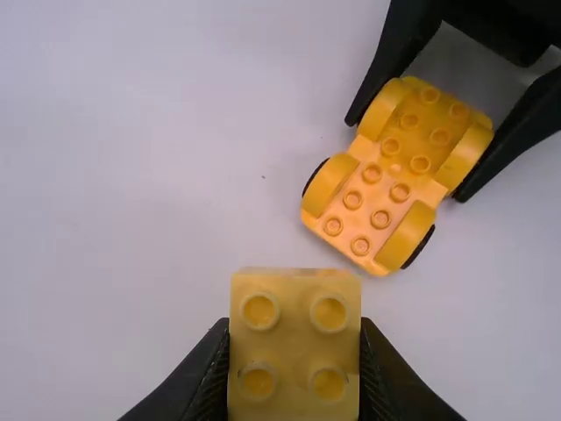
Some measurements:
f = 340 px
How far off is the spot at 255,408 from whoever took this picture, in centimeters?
About 8.7 cm

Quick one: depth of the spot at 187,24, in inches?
About 8.9 in

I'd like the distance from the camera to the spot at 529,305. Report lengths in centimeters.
About 16.2 cm

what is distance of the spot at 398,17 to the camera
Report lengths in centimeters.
About 14.6 cm

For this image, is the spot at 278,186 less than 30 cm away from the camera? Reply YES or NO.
YES

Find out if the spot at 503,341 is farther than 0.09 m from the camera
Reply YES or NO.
YES

